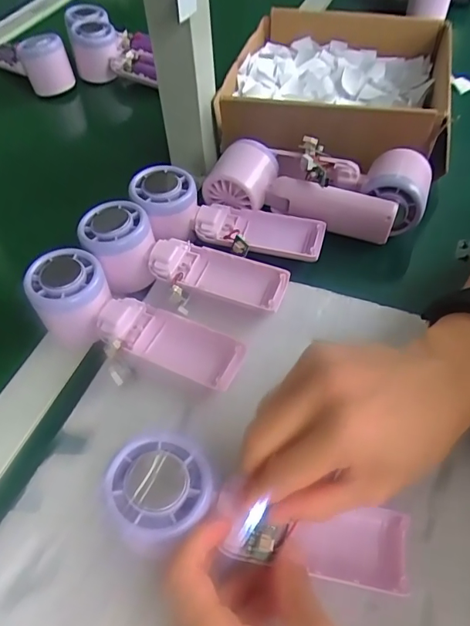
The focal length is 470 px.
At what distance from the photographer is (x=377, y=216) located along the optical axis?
0.40 m

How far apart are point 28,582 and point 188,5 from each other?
415 millimetres

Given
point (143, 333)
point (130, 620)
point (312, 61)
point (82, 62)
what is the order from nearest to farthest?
point (130, 620), point (143, 333), point (312, 61), point (82, 62)

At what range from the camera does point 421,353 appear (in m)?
0.25

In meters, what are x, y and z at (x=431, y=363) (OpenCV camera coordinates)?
(0.099, 0.026, 0.236)

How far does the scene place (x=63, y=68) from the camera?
61.4 cm

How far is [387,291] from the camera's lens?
38.7 centimetres

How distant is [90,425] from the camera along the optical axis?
0.30 m

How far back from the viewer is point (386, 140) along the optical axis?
0.45 meters

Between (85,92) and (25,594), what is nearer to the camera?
(25,594)

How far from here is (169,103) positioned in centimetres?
45.1

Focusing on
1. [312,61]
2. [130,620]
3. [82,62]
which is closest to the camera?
[130,620]

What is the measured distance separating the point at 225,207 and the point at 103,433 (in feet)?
0.72

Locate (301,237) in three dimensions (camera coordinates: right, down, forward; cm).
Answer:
(5.8, -6.5, 41.7)

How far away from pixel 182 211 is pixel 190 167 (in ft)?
0.36

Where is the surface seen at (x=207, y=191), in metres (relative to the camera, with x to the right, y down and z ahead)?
(-0.024, -0.108, 0.430)

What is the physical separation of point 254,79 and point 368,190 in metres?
0.19

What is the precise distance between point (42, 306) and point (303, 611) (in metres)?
0.25

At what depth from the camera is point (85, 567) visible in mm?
255

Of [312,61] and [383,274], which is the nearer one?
[383,274]

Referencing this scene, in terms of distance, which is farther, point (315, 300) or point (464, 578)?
point (315, 300)

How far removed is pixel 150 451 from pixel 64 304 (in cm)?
14.0

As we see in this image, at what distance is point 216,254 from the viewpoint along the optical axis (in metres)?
0.38
